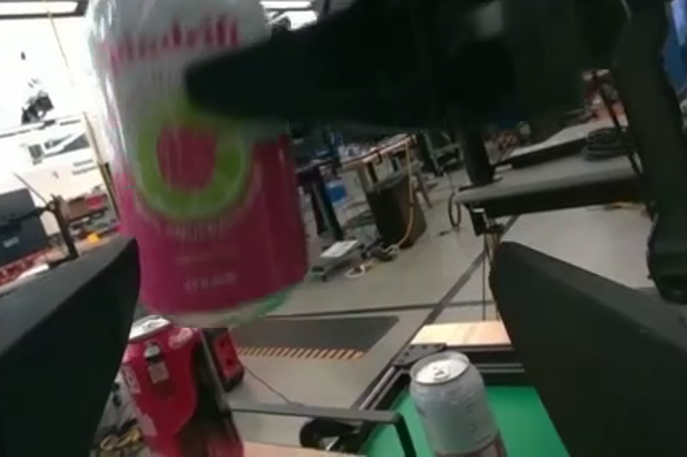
If this image were mirrored top-to-bottom, would the red cola can at (185, 415) then be to the left or right of the silver can at (450, 399)?
left
Is it wrong to say the silver can at (450, 399) isn't to the left of the red cola can at (185, 415)?
no
